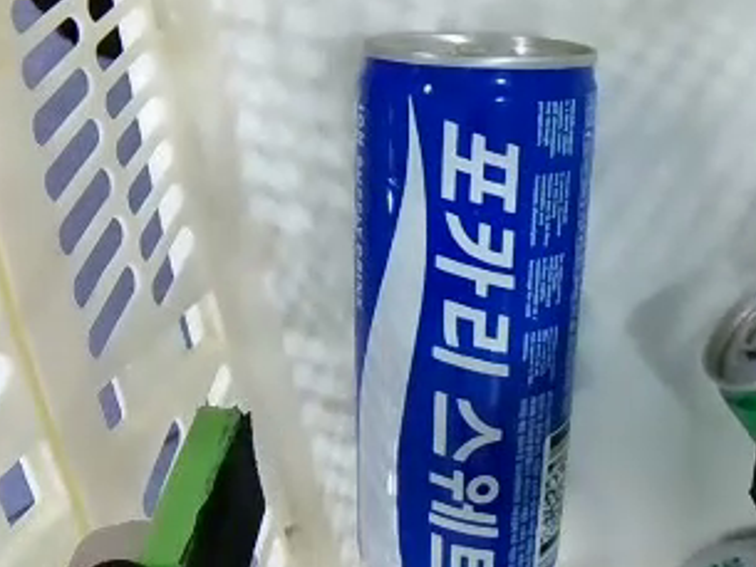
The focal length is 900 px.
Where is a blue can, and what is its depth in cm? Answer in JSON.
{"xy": [474, 122], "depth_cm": 17.1}
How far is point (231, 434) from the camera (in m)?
0.13
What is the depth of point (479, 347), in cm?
18.3
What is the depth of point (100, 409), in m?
0.17
